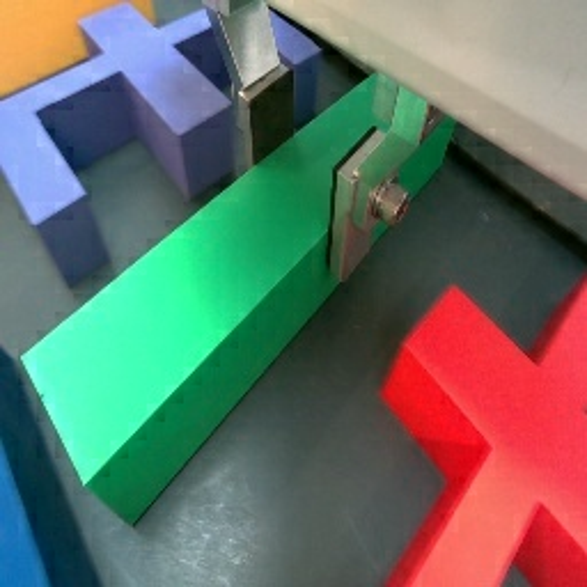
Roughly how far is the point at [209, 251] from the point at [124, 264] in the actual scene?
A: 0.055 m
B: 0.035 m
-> A
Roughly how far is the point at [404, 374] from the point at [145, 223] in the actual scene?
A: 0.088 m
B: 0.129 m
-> B
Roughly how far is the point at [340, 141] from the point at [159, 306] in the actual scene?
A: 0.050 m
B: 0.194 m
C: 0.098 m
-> C
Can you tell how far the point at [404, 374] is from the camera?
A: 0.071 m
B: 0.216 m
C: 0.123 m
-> C
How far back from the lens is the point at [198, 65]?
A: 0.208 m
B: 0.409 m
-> A
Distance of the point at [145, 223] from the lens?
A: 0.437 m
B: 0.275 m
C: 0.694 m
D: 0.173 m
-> D
